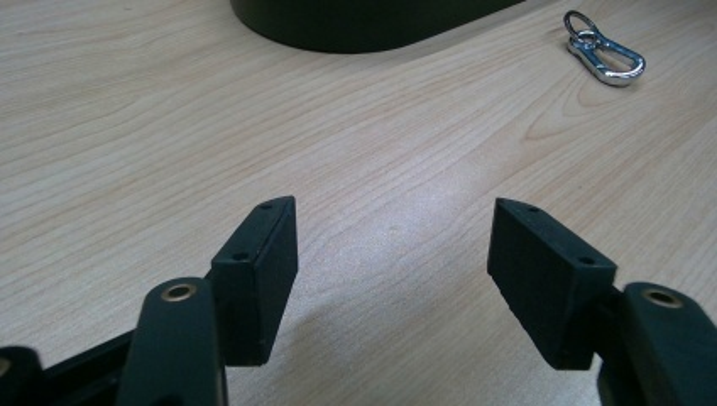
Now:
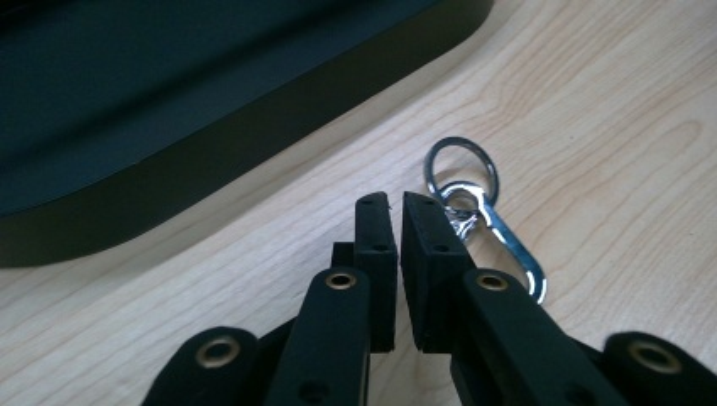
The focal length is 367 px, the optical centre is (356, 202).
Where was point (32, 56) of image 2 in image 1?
out of view
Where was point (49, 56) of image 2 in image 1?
out of view
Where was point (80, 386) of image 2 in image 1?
[400, 94]
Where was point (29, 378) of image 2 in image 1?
[371, 90]
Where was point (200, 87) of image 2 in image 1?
out of view
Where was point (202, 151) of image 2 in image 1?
out of view
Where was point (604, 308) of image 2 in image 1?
[674, 86]
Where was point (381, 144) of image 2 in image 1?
[526, 23]
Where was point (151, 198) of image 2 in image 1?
[420, 20]
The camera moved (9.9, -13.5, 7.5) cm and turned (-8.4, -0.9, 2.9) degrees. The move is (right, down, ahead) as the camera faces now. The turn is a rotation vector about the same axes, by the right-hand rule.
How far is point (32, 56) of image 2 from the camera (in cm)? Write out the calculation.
Match in image 1: out of view, so can't triangulate
Depth by eye ≈ 16.5 cm
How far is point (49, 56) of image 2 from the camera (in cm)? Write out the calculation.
Match in image 1: out of view, so can't triangulate
Depth by eye ≈ 16.5 cm
